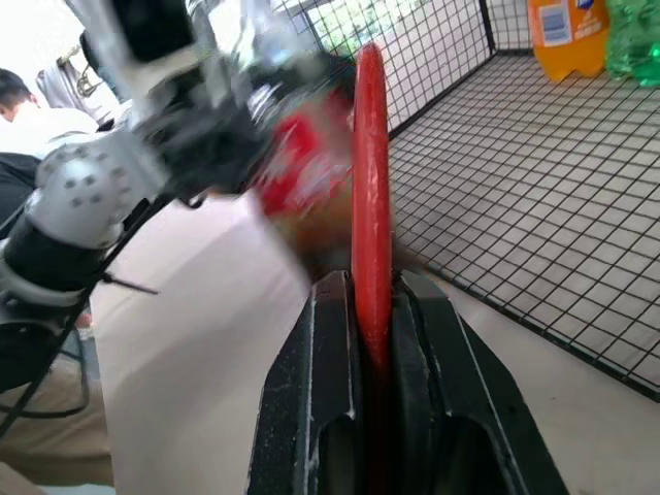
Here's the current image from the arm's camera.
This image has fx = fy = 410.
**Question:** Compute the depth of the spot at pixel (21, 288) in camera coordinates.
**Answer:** 10.4 in.

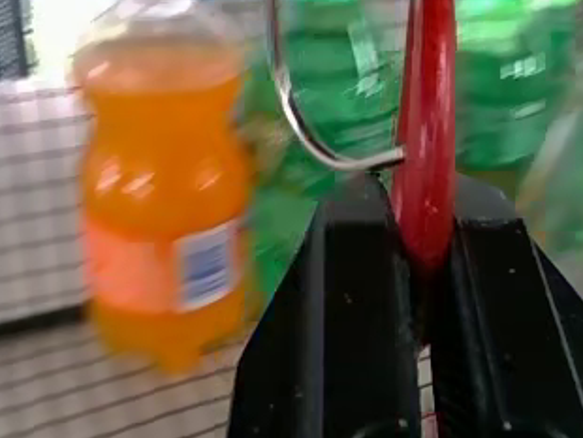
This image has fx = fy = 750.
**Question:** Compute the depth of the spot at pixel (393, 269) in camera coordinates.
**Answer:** 2.8 in.

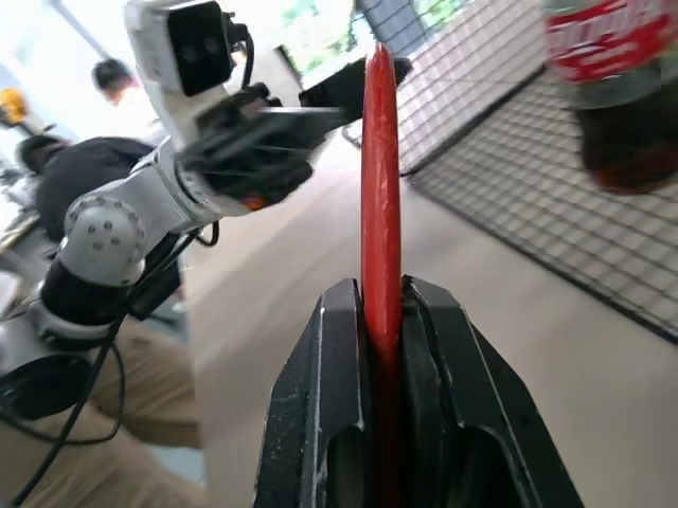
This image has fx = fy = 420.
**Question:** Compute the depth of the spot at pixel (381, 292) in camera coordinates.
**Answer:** 2.9 in.

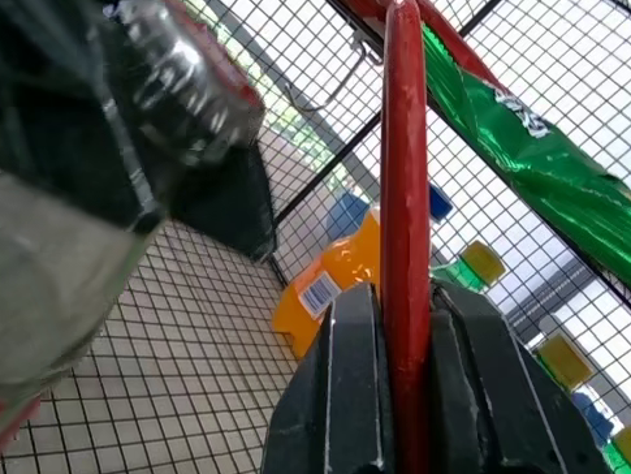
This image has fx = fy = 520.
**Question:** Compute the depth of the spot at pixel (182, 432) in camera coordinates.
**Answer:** 10.5 in.

